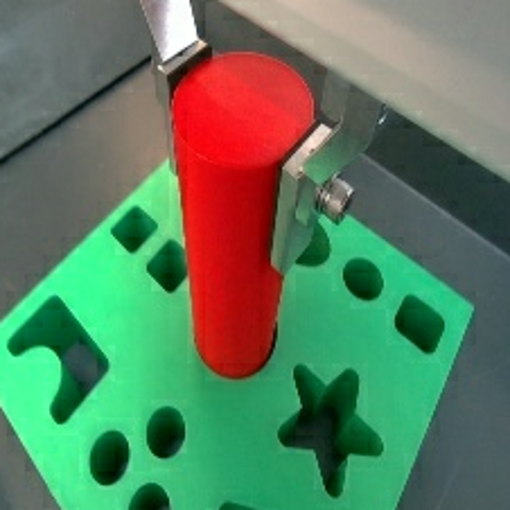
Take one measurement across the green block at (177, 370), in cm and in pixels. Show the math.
Real span ≈ 24.7 cm
Edges: (16, 307), (411, 462)
Span in pixels = √((411 - 16)² + (462 - 307)²) = 424 px
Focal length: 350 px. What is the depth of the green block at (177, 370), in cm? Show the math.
Distance from the camera = focal length × real span / span in pixels = 350 × 24.7 / 424 = 20.4 cm
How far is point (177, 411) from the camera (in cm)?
20.1
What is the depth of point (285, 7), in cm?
8.1
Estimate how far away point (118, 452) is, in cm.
21.3
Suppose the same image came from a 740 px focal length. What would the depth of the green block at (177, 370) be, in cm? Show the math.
Distance from the camera = focal length × real span / span in pixels = 740 × 24.7 / 424 = 43.1 cm
